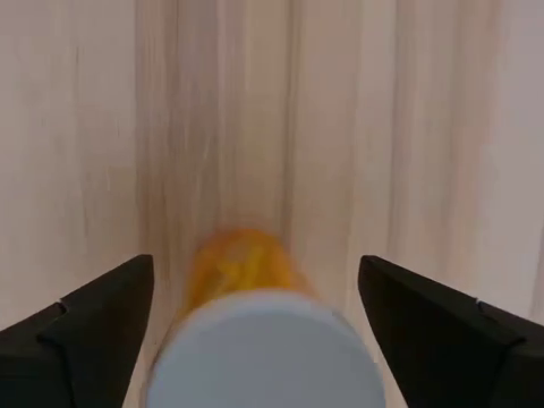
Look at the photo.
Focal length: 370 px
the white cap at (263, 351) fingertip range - 46 mm
